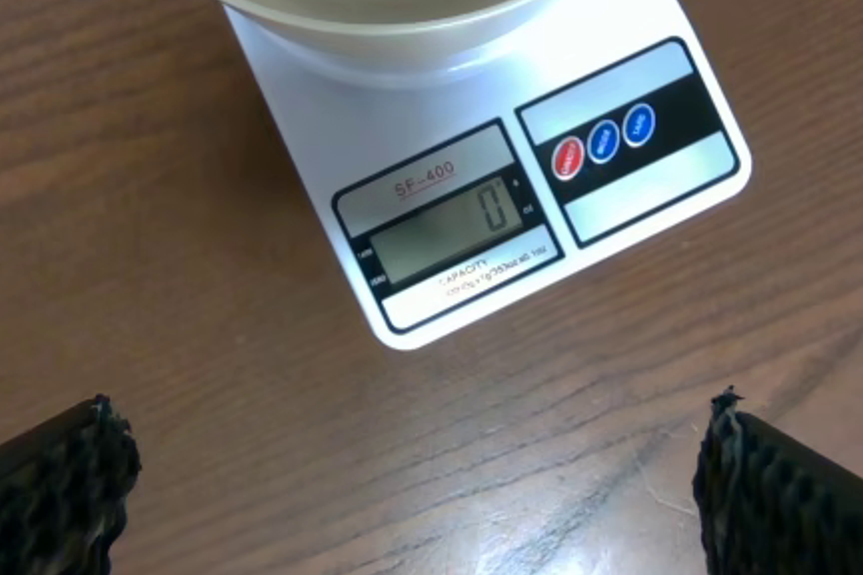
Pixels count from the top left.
How close are the fingertips to the scale at pixel (x=492, y=168), distance-wise in cm? Number only.
14.8
